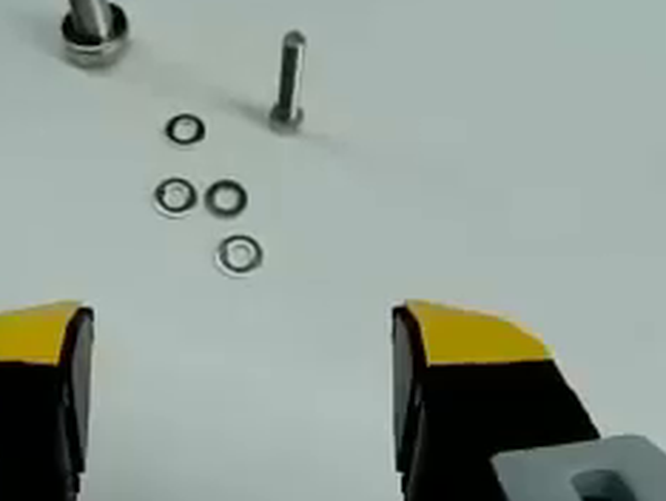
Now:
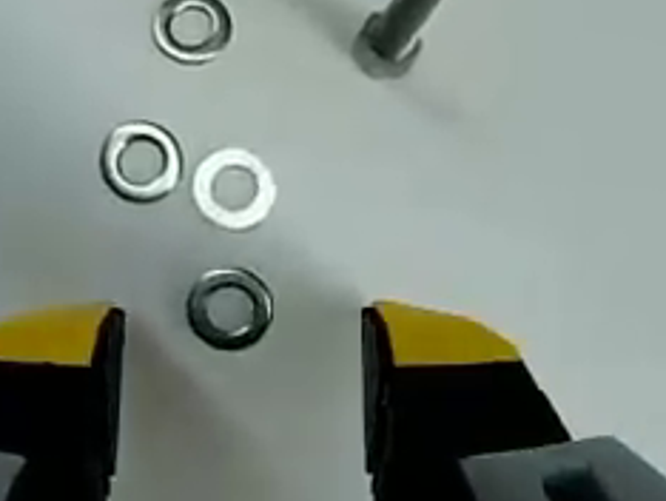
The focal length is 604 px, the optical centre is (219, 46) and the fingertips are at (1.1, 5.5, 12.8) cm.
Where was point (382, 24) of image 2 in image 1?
[279, 103]
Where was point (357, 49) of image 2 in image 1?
[270, 123]
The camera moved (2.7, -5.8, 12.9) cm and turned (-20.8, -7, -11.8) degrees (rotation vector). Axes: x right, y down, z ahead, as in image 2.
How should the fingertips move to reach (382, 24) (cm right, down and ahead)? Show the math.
Match in image 1: (279, 103)
Lens distortion: small
Corrected for the turn = (279, 103) rotated by (20.8, 7, 11.8) degrees = (368, -100)
Disparity in y = -100 − 24 = -124 px
Pixels from centre = -100 − 46 = -146 px
Depth = (focal length × move down − pixels from centre × move ahead) ÷ disparity = (604 × (-5.8) − (-146) × 12.9) ÷ (-124) = (-3503.2 − (-1883.4)) ÷ (-124) = -1619.8 ÷ (-124) = 13.1 cm
Right of the camera = (x − centre x) × depth ÷ focal length = (382 − 219) × 13.1 ÷ 604 = 3.5 cm
Down from the camera = (y − centre y) × depth ÷ focal length = (24 − 46) × 13.1 ÷ 604 = -0.5 cm
From the fingertips = (right, down, depth) − fingertips = (3.5, -0.5, 13.1) − (1.1, 5.5, 12.8) = (2.4, -6.0, 0.3) cm
Would the fingertips close on that exact spot? no
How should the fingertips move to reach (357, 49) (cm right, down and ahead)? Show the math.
Match in image 1: (270, 123)
Lens distortion: small
Corrected for the turn = (270, 123) rotated by (20.8, 7, 11.8) degrees = (353, -81)
Disparity in y = -81 − 49 = -130 px
Pixels from centre = -81 − 46 = -127 px
Depth = (focal length × move down − pixels from centre × move ahead) ÷ disparity = (604 × (-5.8) − (-127) × 12.9) ÷ (-130) = (-3503.2 − (-1638.3)) ÷ (-130) = -1864.9 ÷ (-130) = 14.3 cm
Right of the camera = (x − centre x) × depth ÷ focal length = (357 − 219) × 14.3 ÷ 604 = 3.3 cm
Down from the camera = (y − centre y) × depth ÷ focal length = (49 − 46) × 14.3 ÷ 604 = 0.1 cm
From the fingertips = (right, down, depth) − fingertips = (3.3, 0.1, 14.3) − (1.1, 5.5, 12.8) = (2.2, -5.4, 1.5) cm
Would the fingertips close on that exact spot? no
